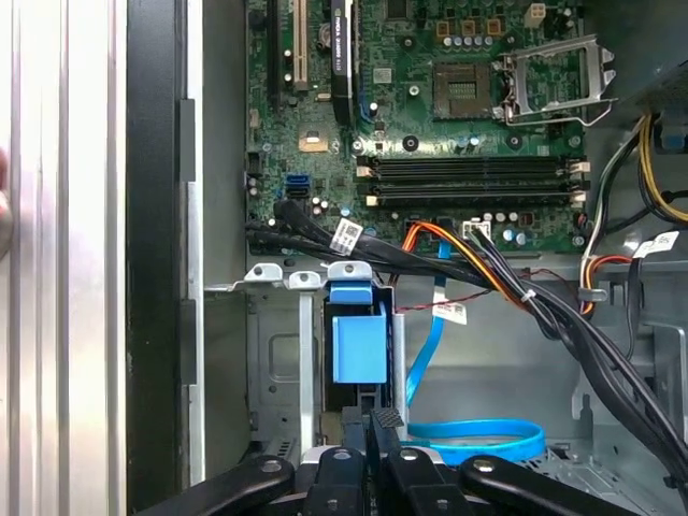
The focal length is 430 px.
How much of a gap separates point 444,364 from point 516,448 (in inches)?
5.58

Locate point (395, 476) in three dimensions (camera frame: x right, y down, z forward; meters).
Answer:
(0.013, 0.052, 0.104)

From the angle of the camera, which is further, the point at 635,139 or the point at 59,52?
the point at 59,52

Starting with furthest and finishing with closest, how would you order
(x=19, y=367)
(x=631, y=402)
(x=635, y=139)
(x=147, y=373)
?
1. (x=19, y=367)
2. (x=635, y=139)
3. (x=631, y=402)
4. (x=147, y=373)

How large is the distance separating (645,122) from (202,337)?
1.043ft

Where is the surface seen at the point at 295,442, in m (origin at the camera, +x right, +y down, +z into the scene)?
(-0.034, 0.132, 0.313)

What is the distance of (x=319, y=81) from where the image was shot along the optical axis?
31.3 centimetres

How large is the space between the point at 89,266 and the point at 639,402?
37.6 centimetres

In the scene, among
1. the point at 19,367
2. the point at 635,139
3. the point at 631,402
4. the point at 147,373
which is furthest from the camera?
the point at 19,367

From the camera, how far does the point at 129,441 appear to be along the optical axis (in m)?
0.152

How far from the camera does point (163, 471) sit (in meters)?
0.152

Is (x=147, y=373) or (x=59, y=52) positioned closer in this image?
(x=147, y=373)

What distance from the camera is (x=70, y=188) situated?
0.339 meters

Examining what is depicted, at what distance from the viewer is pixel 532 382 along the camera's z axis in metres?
0.320

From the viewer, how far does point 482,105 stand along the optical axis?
30.8cm

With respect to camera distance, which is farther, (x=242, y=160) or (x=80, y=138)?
(x=80, y=138)

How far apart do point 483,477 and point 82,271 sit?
33.9 centimetres

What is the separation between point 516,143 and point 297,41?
174 mm

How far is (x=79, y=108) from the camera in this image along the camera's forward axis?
34.1cm

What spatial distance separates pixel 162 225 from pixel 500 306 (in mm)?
256

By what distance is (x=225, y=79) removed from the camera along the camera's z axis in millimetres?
258

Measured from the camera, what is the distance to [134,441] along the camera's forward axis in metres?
0.152

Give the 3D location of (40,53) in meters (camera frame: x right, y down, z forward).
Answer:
(-0.246, -0.171, 0.344)
